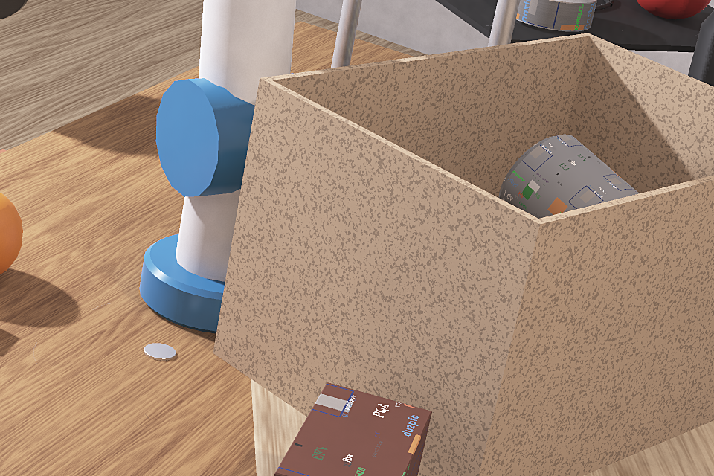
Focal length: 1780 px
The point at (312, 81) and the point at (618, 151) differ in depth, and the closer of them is the point at (312, 81).
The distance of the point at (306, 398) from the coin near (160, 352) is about 12 cm.
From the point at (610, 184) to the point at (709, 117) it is 19 cm.
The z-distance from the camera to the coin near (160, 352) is 132 cm.
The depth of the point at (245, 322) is 130 cm.
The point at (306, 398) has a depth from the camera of 127 cm.
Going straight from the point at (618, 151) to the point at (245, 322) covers 39 cm.
